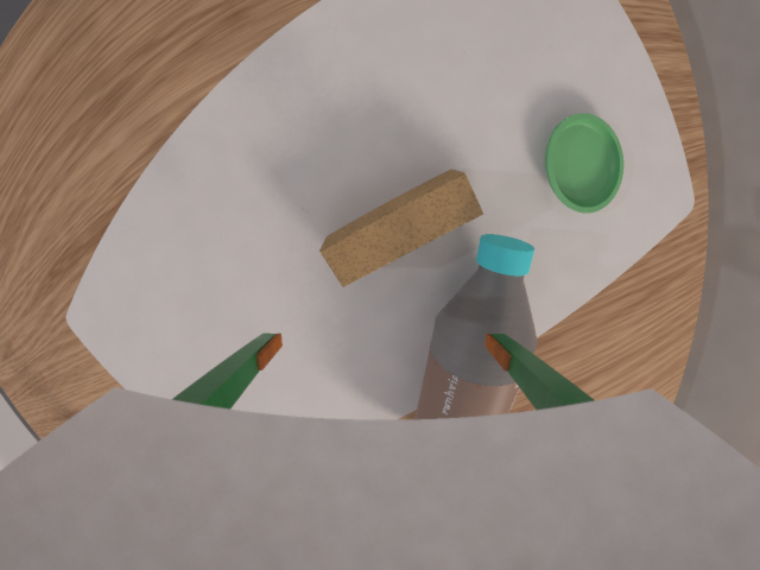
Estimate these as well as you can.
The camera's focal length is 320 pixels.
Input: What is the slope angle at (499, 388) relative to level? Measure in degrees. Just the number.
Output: 6
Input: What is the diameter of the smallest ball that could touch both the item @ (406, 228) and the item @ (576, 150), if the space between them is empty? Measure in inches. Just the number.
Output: 2.1
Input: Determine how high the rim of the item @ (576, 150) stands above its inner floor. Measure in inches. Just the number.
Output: 0.3
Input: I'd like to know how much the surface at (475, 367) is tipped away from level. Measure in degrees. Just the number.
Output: 26
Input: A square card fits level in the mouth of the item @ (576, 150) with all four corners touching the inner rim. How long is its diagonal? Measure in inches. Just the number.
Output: 2.2
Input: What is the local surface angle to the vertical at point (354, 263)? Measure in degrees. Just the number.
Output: 90
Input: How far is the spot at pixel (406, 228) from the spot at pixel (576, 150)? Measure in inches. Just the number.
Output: 4.9
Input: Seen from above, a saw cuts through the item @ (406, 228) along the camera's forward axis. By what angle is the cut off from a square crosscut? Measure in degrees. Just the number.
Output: 29
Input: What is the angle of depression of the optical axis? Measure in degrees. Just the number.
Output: 66
